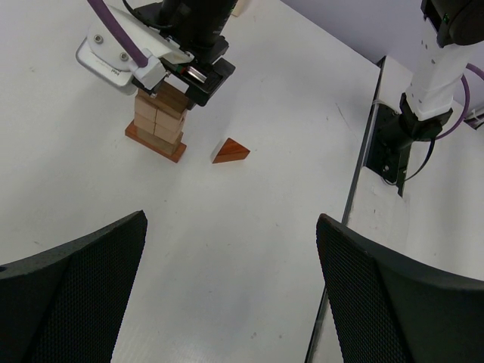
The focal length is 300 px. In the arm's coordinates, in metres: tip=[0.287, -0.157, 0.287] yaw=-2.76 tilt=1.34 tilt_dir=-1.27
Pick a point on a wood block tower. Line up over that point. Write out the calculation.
Wood block tower: pixel (156, 125)
Where the gripper would land: (169, 282)
Offset right in the image ≈ -0.047 m
Offset up in the image ≈ 0.189 m
Image right, in the arm's axes = (cos(yaw), sin(yaw)) = (cos(-2.76), sin(-2.76)) = (-0.928, -0.372)
Image up, in the arm's axes = (-sin(yaw), cos(yaw)) = (0.372, -0.928)
Move = offset right * image right + offset up * image up = -0.047 * (-0.928, -0.372) + 0.189 * (0.372, -0.928) = (0.114, -0.158) m
Goal = tip + move = (0.287, -0.157) + (0.114, -0.158) = (0.401, -0.315) m
Distance to move = sqrt(0.114^2 + (-0.158)^2) = 0.195 m
Lined up already (within 0.02 m)? 0.195 >= 0.02, so no
